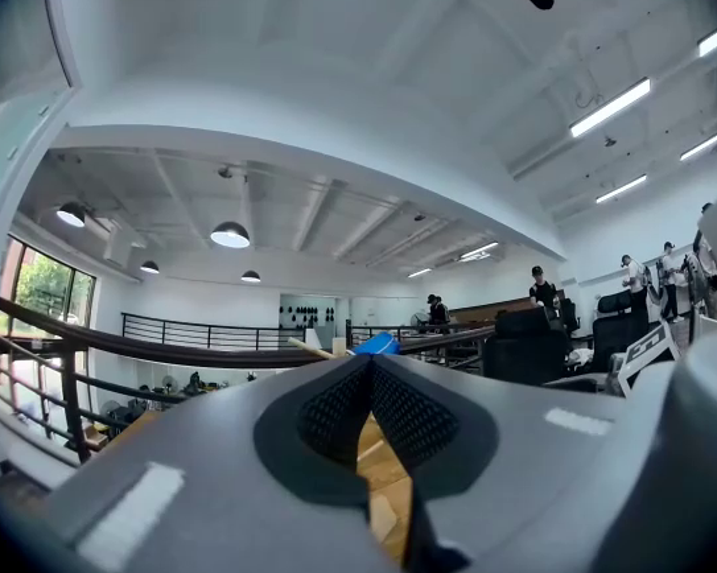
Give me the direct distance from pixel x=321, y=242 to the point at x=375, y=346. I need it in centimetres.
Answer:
600 cm
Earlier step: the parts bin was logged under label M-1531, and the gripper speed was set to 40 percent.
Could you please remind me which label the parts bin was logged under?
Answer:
Label M-1531
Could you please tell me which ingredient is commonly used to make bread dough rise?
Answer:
Yeast
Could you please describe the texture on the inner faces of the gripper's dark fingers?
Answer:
The inner faces have a regular grid of small raised or dimpled marks.
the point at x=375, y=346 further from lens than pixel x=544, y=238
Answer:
no
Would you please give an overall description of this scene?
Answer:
This is a wide-angle view from a gripper in a bright, white-walled indoor space with high ceilings, dark railings and hanging lamps. Several people in dark caps stand toward the right near black chairs and equipment. A window on the left shows greenery outside.
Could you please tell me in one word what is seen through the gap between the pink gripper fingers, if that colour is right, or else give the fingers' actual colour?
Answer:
Black
